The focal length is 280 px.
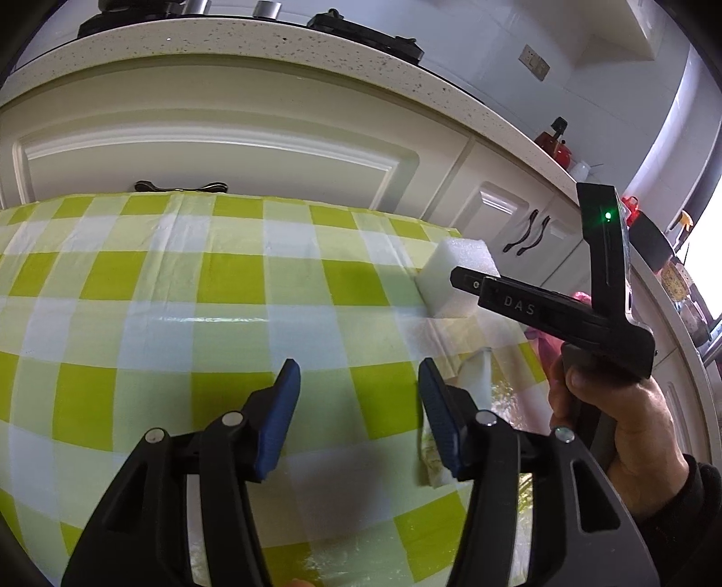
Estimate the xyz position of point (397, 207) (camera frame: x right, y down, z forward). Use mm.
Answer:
(58, -137, 409)

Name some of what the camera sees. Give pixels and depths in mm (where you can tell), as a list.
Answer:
- red kettle [561, 149]: 741 mm
- cloth [180, 316]: 173 mm
- crumpled pale wrapper [472, 384]

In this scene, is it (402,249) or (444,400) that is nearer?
(444,400)

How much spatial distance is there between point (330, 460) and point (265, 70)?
0.343 meters

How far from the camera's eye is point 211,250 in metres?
0.223

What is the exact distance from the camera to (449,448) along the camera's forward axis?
0.077 m

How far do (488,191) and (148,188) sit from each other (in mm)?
519

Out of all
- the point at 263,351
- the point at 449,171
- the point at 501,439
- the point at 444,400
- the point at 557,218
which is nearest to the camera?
the point at 501,439

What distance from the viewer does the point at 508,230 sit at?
521 mm

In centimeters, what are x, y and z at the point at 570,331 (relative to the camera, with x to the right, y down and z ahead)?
(11.2, 1.8, 11.6)

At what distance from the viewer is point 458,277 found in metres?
0.222

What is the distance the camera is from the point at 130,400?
12.1cm

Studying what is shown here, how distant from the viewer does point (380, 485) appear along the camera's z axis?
0.493ft

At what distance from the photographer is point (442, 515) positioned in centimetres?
14.4

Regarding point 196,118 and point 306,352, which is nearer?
point 306,352

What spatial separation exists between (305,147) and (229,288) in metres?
0.198

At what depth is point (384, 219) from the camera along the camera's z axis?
14.42 inches

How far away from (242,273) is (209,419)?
12.4cm
